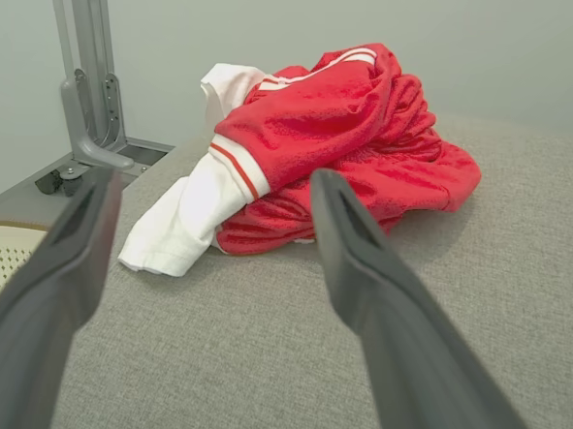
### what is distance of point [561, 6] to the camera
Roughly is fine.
~73 cm.

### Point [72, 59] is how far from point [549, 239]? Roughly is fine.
~88 cm.

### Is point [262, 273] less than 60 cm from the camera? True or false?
True.

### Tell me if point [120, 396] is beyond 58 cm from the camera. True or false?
False.

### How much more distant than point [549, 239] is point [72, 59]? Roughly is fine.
~55 cm.

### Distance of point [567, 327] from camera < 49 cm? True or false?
True.

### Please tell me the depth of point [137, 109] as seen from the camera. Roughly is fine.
~105 cm.

